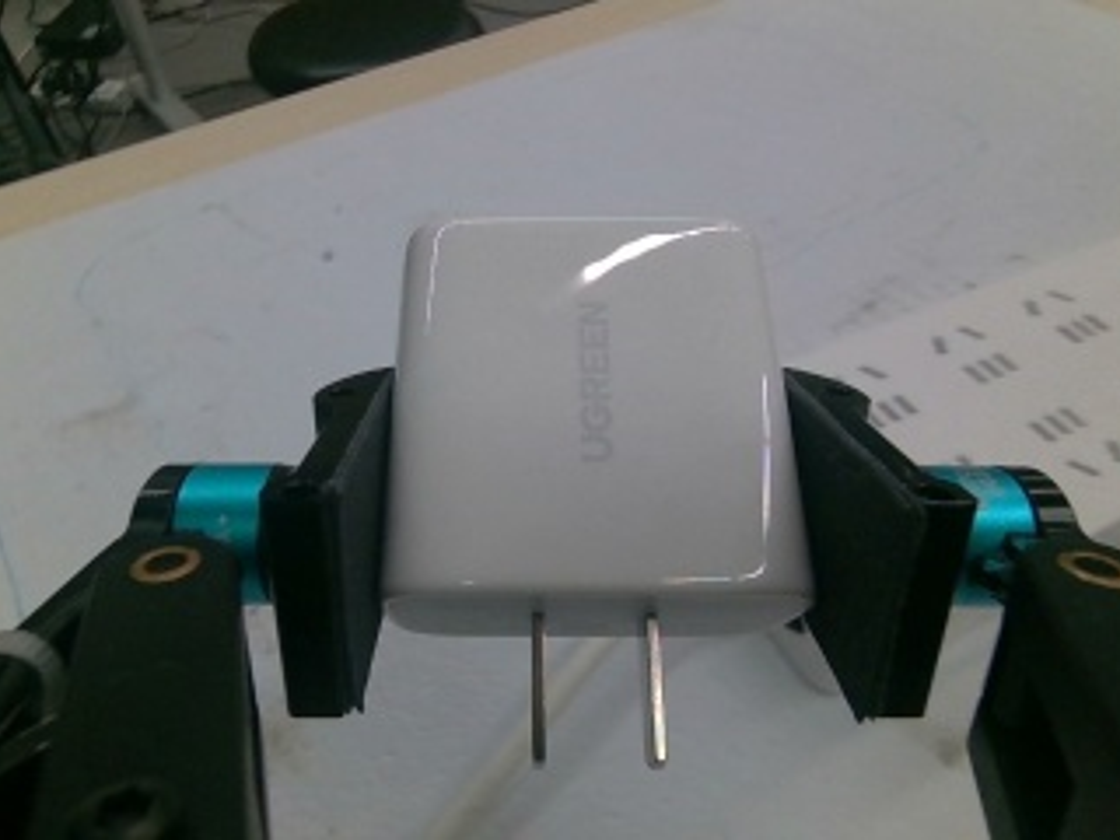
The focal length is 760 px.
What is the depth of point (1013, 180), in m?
0.35
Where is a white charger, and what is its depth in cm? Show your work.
Position in the image: (600, 512)
Endpoints: (390, 493), (796, 493)
Span in pixels = 796 - 390 = 406 px
Real span ≈ 4.9 cm
Depth = focal length · real span / span in pixels = 760 · 4.9 / 406 = 9.2 cm
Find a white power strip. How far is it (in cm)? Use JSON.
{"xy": [1072, 376], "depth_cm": 23.4}
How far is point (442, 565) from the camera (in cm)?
8.8
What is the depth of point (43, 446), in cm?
25.3
